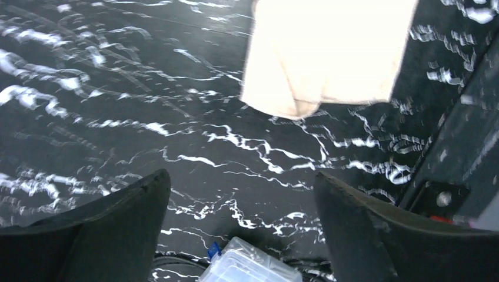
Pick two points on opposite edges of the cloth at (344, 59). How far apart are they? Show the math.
Real span ≈ 16.8 cm
Opposite edges: (246, 59), (402, 59)
Apparent span = 402 − 246 = 156 px
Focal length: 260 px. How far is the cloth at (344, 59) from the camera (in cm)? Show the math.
Distance = focal length × real span / apparent span = 260 × 16.8 / 156 = 28.0 cm
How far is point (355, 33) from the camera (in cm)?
26.0
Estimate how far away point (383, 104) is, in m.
0.301
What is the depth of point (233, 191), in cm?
36.1
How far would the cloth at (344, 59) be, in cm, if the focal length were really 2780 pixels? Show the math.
Distance = focal length × real span / apparent span = 2780 × 16.8 / 156 = 299.4 cm
